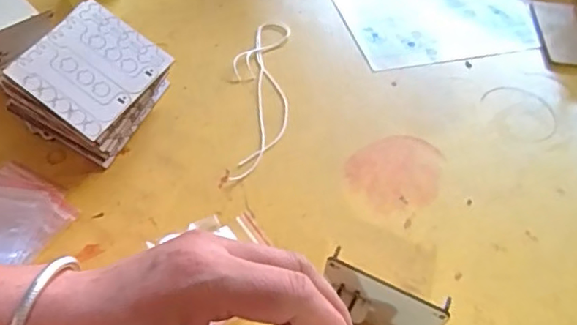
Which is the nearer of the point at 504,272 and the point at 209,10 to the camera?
the point at 504,272

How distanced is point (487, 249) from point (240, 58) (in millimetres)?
273

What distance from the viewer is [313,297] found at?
26.2 centimetres

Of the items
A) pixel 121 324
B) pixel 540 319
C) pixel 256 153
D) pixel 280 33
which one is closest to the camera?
pixel 121 324

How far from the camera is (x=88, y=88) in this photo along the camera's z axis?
441 millimetres

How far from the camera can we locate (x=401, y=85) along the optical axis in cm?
55.7

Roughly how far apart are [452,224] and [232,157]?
18.0cm

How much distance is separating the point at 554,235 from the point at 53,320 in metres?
0.373

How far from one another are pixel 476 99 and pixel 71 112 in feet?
1.175

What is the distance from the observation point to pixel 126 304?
25.1 centimetres

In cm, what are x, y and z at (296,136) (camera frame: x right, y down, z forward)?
(0.6, -2.3, 50.3)

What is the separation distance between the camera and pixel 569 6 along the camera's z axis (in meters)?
0.644

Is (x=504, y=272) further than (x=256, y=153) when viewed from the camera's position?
No

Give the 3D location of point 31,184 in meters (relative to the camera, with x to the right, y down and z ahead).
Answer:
(-0.196, 0.017, 0.431)

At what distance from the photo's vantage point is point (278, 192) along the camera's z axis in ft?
1.526

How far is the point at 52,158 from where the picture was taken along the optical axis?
1.511ft

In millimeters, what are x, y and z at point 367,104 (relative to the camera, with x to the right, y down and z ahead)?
(71, -53, 538)

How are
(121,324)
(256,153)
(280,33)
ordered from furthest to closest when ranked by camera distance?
(280,33) > (256,153) > (121,324)

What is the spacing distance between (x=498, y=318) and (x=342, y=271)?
13.7 cm

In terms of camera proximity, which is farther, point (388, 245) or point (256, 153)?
point (256, 153)

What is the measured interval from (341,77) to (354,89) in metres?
0.020

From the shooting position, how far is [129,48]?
18.31 inches

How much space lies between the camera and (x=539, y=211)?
1.575 feet
